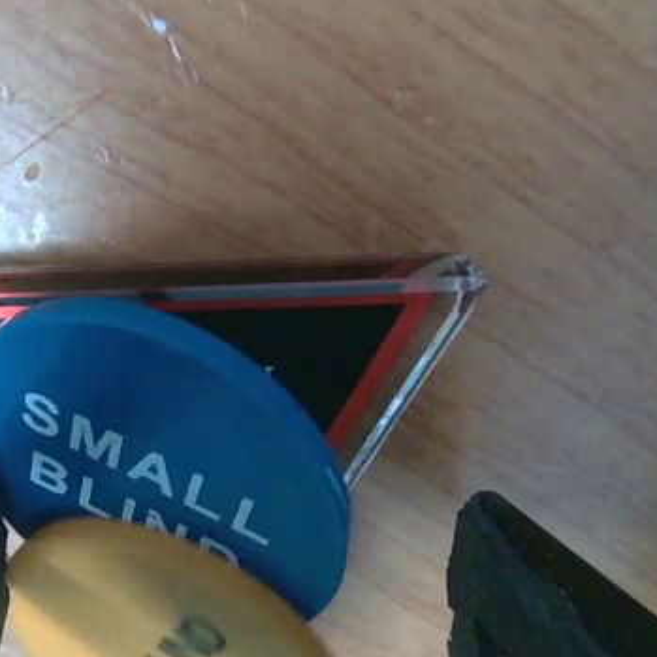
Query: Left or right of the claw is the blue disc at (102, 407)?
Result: left
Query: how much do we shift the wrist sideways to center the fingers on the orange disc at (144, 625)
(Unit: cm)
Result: left 1.0
